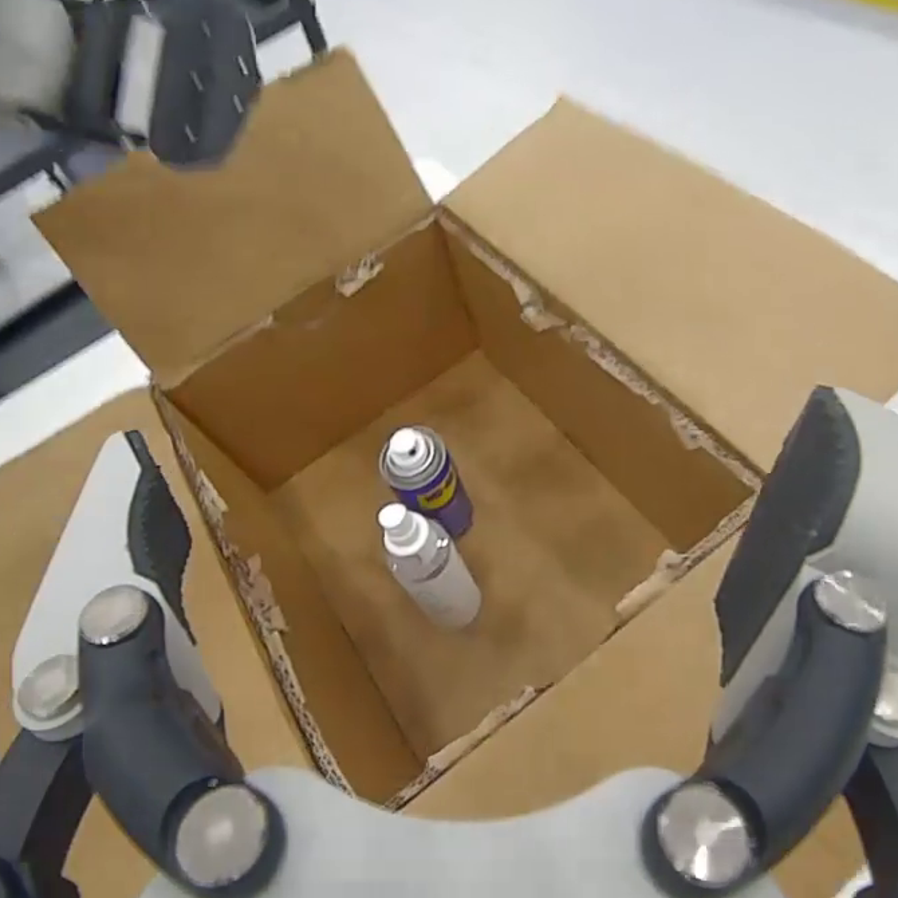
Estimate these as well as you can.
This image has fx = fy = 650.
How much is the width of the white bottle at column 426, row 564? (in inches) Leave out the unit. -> 1.5
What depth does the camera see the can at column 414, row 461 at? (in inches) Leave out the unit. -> 15.7
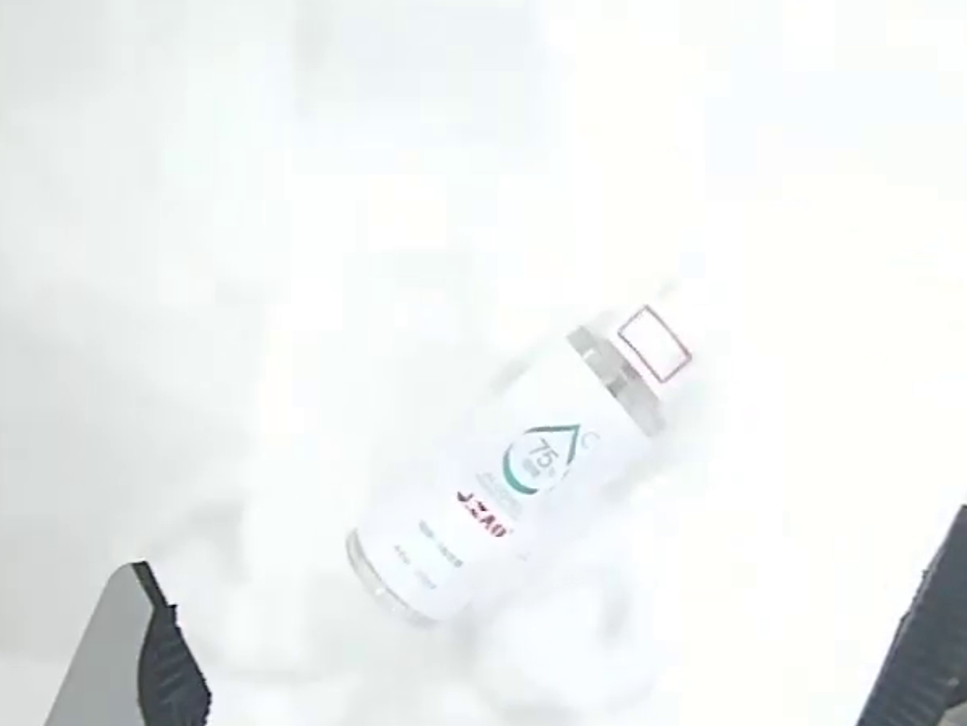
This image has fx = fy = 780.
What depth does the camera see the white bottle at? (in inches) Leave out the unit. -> 7.9
